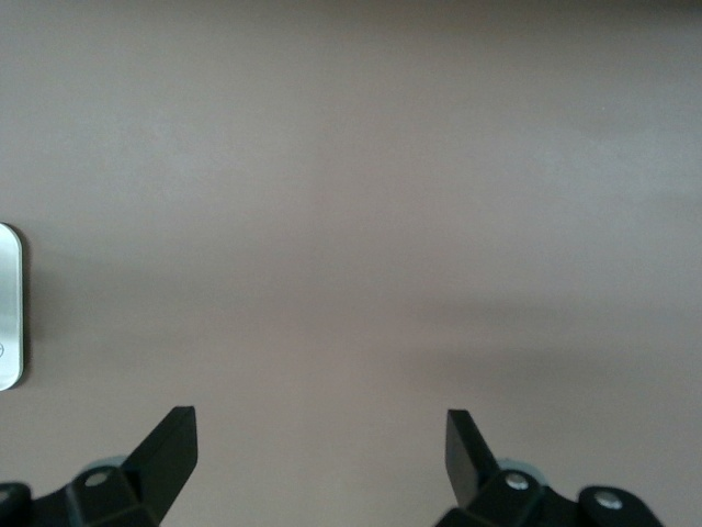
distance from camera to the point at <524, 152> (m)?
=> Approximately 0.529 meters.
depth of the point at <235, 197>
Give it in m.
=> Approximately 0.530 meters.
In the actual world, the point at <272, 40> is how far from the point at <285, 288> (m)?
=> Approximately 0.303 meters.
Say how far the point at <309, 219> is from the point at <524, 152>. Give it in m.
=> Approximately 0.282 meters.
